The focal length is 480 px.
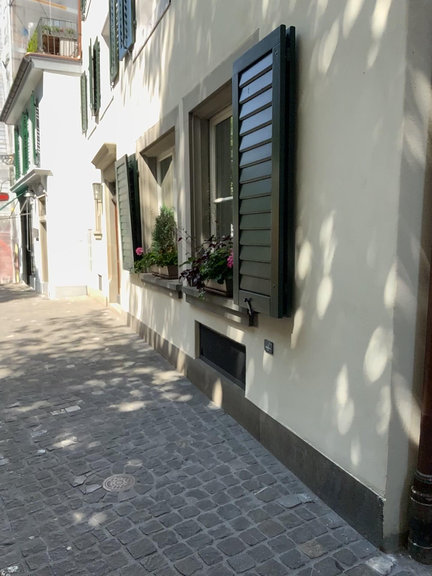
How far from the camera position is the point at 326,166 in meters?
2.34

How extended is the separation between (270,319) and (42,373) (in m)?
3.02

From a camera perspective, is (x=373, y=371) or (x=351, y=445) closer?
(x=373, y=371)

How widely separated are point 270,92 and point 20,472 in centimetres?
266

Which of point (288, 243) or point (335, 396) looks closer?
point (335, 396)

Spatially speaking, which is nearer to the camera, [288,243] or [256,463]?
[288,243]

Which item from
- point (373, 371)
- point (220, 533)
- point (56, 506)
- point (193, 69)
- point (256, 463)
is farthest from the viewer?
point (193, 69)

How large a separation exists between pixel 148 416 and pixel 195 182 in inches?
81.3

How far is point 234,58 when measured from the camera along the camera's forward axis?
323cm

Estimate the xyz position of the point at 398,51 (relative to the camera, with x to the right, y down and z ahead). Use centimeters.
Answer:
(70, -91, 186)

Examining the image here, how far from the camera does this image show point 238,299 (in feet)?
10.8

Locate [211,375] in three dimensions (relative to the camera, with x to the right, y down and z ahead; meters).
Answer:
(-0.05, 0.76, 4.11)

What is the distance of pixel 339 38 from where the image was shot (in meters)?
2.19

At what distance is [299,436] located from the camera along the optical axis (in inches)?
106

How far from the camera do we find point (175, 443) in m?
3.18

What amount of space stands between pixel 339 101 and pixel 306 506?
196cm

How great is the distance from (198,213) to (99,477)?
7.98 ft

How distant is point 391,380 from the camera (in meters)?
2.01

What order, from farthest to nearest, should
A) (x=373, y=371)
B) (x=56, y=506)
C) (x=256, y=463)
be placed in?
(x=256, y=463)
(x=56, y=506)
(x=373, y=371)

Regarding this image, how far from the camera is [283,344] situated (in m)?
2.81

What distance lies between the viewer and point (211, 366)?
4121 millimetres

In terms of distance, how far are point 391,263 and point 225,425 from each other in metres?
1.97

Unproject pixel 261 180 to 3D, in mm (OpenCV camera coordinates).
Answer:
(257, -618, 2799)
